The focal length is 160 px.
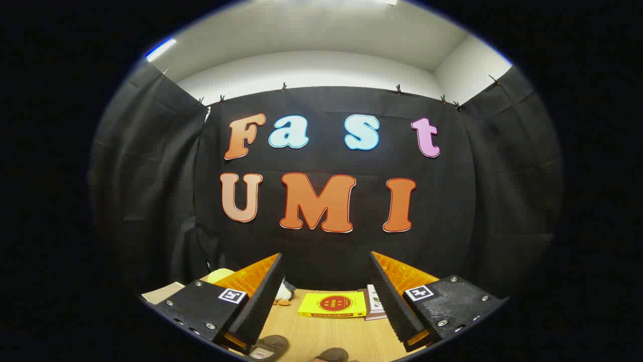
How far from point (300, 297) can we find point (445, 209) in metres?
0.891

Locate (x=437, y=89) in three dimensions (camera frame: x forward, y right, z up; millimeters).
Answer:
(861, 895, 909)

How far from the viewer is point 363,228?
2.452 ft

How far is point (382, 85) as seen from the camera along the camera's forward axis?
88.6 cm

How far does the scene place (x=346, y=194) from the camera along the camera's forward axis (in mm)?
761

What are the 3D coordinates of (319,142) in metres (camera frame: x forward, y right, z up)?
(0.799, -0.036, 0.261)

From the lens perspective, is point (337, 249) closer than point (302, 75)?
Yes

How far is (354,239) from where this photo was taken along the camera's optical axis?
2.447 ft

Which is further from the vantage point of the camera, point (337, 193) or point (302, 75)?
point (302, 75)

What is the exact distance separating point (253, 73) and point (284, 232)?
1.441 meters

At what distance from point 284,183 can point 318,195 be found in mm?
187

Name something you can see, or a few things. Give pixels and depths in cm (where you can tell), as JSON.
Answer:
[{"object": "light wooden bench", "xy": [331, 334]}, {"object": "yellow book", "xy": [332, 304], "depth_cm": 47.5}, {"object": "white book", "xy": [374, 301], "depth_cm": 46.1}]

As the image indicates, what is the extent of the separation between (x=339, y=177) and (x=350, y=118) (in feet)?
1.219

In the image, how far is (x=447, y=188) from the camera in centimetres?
73.2

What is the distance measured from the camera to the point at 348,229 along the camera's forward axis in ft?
2.459

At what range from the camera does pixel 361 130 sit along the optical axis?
788 mm

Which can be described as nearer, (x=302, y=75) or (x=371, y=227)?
(x=371, y=227)

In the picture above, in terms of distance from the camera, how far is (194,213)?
0.797 meters
